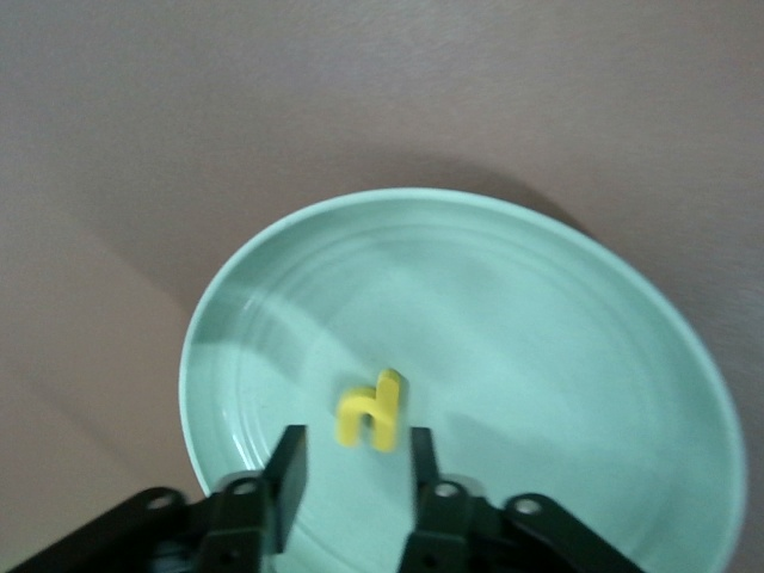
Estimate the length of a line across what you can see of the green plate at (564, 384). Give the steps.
Physical size ~ 18.6 cm
Edges: (180, 380), (721, 380)
Apparent size = 721 - 180 = 541 px
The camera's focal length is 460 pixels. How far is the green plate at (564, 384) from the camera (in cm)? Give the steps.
Depth = focal length * physical size / apparent size = 460 * 18.6 / 541 = 15.8 cm
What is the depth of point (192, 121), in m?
0.178
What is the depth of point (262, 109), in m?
0.169
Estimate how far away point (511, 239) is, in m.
0.147
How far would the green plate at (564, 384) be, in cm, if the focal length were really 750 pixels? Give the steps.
Depth = focal length * physical size / apparent size = 750 * 18.6 / 541 = 25.8 cm
